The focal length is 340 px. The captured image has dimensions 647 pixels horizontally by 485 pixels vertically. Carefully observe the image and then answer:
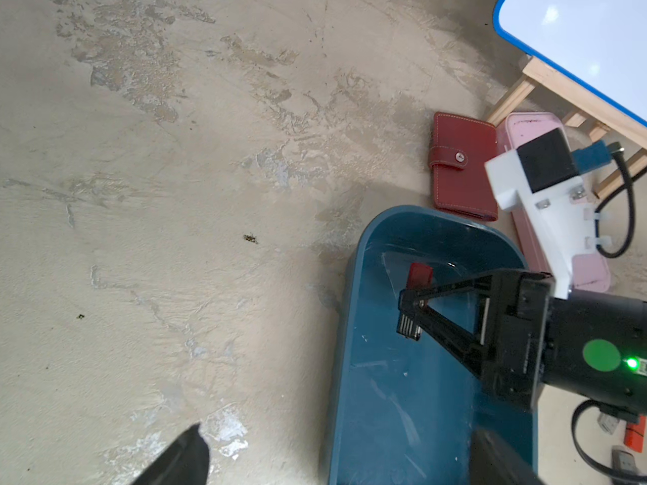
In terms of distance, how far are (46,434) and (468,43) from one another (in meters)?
0.548

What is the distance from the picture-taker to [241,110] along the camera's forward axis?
32.8 cm

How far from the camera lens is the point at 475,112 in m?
0.400

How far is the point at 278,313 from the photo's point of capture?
0.948 ft

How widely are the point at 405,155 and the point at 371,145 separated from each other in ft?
0.128

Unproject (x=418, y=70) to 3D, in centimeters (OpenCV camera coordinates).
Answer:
(11.2, -18.6, 39.4)

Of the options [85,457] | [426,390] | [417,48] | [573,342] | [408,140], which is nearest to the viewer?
[573,342]

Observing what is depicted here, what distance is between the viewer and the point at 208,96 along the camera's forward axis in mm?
324

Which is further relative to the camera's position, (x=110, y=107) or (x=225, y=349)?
(x=110, y=107)

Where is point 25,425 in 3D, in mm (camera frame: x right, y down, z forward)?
(-196, 114, 234)

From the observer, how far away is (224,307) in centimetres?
28.1

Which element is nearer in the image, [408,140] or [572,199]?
[572,199]

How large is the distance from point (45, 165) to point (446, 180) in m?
0.347

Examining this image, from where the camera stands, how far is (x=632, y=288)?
39.5 cm

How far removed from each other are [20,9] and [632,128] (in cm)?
56.7

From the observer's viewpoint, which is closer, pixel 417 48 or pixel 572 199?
pixel 572 199

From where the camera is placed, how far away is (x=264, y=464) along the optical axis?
0.847 feet

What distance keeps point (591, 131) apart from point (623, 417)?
1.051 ft

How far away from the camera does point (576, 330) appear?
0.169 m

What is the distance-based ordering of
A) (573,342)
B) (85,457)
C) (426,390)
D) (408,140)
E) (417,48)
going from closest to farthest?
(573,342), (85,457), (426,390), (408,140), (417,48)

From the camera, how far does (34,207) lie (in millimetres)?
267

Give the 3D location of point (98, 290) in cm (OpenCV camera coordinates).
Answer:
(-16.6, 3.4, 26.4)

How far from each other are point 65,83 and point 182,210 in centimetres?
13.4
